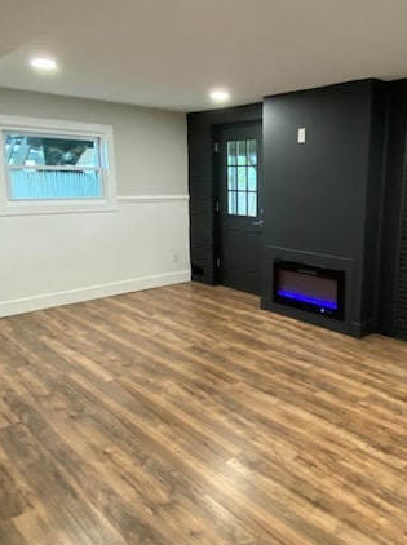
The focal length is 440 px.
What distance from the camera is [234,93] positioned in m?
4.36

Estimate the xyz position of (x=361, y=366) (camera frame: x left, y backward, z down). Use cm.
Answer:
(-128, -333, 75)

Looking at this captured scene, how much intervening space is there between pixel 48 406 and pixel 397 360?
260 cm

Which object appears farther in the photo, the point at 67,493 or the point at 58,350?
the point at 58,350

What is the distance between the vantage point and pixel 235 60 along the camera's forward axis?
3101 mm

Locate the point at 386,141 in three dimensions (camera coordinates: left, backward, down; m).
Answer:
(-1.69, -3.72, -1.20)

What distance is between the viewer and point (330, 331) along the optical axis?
4.14 m

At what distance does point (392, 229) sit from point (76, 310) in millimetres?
3458

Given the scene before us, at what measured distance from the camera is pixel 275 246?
4.61 m

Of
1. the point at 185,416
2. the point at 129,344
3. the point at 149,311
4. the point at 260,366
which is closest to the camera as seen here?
the point at 185,416

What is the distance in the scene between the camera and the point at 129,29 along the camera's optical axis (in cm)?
257

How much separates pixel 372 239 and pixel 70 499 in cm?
305

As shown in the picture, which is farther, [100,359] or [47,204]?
[47,204]

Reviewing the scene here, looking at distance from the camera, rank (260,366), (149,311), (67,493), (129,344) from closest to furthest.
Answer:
(67,493) → (260,366) → (129,344) → (149,311)

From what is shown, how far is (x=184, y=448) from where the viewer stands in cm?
244

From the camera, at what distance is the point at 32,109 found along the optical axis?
4832mm

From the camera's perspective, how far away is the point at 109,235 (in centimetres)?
555

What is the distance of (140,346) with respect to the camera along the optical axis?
3.97 metres

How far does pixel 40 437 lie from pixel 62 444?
0.17 meters

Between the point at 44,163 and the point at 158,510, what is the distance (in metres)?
4.07

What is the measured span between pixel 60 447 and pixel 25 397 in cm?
73

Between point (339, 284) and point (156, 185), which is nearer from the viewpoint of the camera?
point (339, 284)

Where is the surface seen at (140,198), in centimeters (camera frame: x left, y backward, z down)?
(73, -570, -95)
